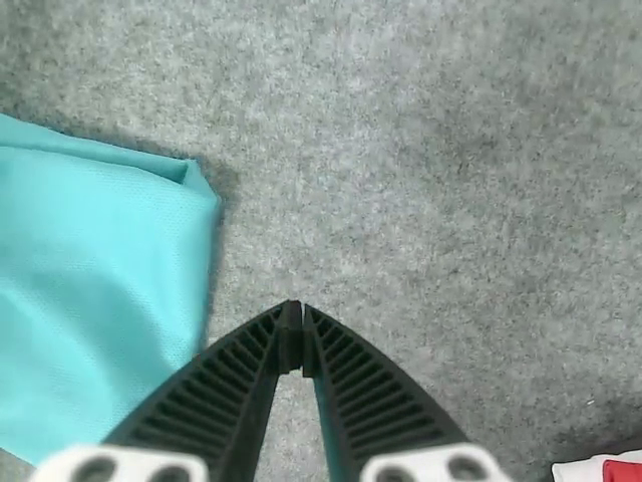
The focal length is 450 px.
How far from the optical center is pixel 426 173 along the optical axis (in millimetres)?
204

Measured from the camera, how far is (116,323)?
21.5cm

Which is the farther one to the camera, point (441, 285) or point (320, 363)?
point (441, 285)

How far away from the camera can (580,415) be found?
228 mm

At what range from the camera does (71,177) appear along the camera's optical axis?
202mm

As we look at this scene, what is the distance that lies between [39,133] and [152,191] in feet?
0.186

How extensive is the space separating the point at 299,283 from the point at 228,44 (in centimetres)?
11.0

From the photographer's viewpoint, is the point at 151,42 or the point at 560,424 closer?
the point at 151,42

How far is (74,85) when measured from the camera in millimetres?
196

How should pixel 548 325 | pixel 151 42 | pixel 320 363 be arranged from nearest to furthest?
pixel 320 363
pixel 151 42
pixel 548 325

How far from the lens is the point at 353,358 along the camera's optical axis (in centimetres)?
10.4

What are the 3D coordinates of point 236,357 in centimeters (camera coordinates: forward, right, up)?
(10.3, -2.2, -2.6)

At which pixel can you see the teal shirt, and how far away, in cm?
(101, 282), 21.2 cm

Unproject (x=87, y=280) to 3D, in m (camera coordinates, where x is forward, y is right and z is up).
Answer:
(0.211, -0.113, -0.018)

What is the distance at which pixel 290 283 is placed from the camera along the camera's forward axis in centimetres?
21.3

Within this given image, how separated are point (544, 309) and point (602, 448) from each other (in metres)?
0.084

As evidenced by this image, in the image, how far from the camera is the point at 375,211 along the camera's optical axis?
0.680 ft
